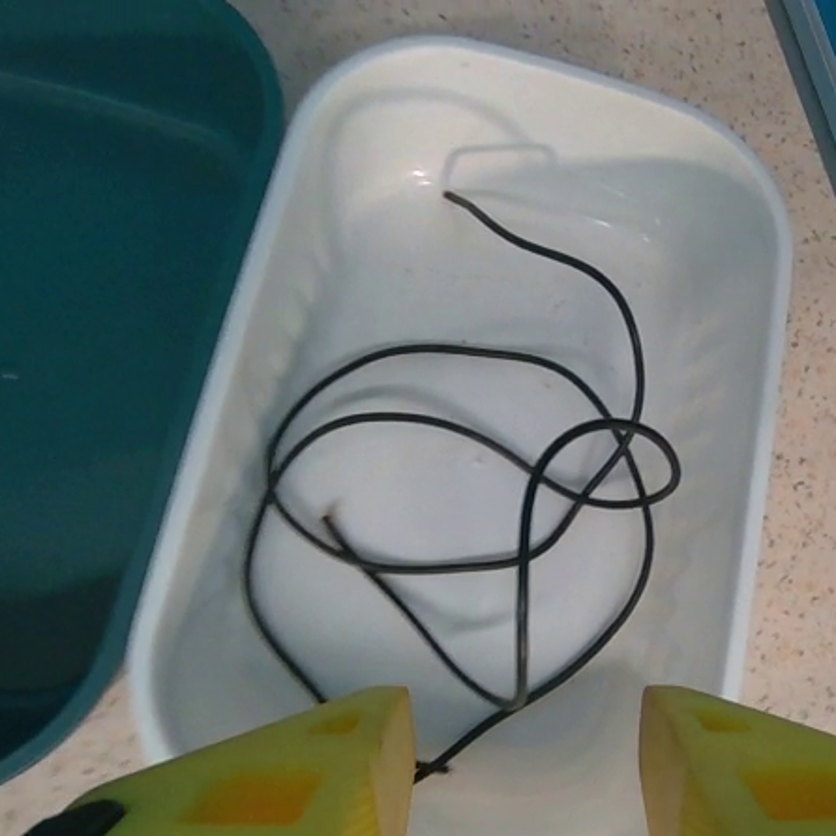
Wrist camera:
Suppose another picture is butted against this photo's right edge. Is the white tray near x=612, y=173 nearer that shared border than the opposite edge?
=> yes
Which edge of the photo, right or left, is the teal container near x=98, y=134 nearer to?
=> left
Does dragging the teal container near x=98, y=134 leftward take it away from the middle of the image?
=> yes
